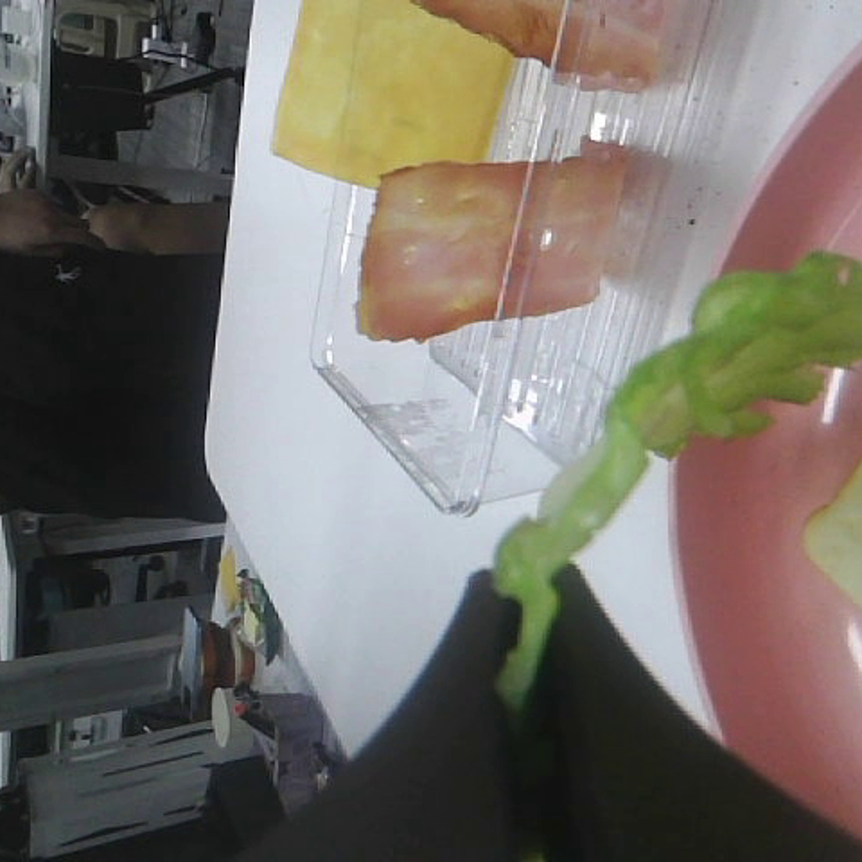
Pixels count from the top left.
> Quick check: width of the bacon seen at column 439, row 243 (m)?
0.041 metres
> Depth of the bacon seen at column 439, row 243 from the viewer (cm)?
22.3 centimetres
